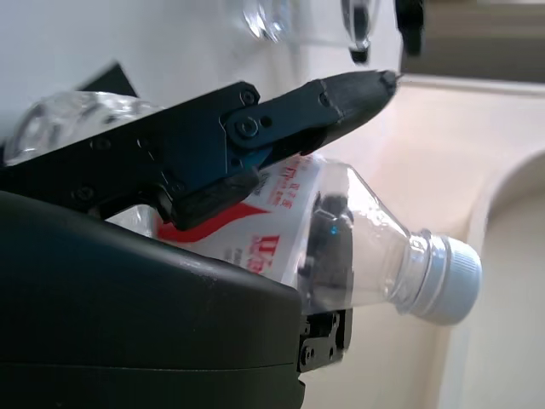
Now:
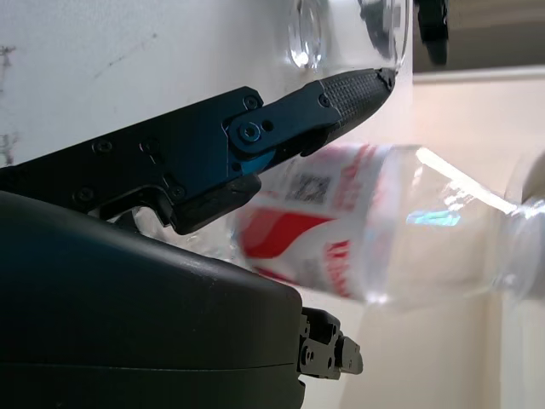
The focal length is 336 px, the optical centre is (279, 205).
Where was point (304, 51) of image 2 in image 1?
[259, 16]
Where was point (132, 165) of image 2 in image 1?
on the gripper
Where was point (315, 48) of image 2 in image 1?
[276, 16]
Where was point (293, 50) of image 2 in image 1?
[248, 13]
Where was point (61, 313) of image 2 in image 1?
on the gripper
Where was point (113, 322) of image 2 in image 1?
on the gripper
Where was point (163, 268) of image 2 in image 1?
on the gripper
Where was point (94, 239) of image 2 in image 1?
on the gripper
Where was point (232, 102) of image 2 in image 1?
on the gripper
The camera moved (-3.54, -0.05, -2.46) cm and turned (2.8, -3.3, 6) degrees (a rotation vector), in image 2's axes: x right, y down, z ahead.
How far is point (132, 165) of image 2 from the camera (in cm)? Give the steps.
Match in image 1: it moves with the camera, so can't triangulate
Depth by eye ≈ 7.1 cm
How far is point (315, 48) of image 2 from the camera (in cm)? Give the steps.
Match in image 1: (276, 16)
Lens distortion: small
With the camera's turn undone = (276, 16) rotated by (-2.8, 3.3, -6) degrees = (277, 37)
Parallax in x = 277 − 315 = -38 px
Pixels from centre = 277 − 279 = -2 px
Depth = (focal length × move right − pixels from centre × move ahead) / parallax = (336 × (-3.54) − (-2) × (-2.46)) / (-38) = (-1189.44 − 4.92) / (-38) = -1194.36 / (-38) = 31.4 cm
